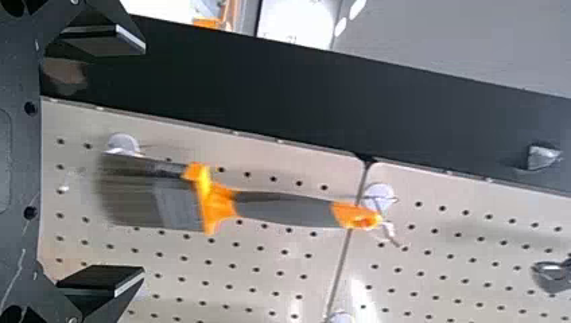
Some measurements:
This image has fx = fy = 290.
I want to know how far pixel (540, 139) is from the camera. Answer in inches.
13.5 in
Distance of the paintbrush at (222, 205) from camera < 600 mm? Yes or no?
Yes
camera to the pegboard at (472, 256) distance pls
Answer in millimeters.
352 mm
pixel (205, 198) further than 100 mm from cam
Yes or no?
Yes
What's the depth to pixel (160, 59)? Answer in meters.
0.325 m
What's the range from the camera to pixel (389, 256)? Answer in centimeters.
35.0 cm
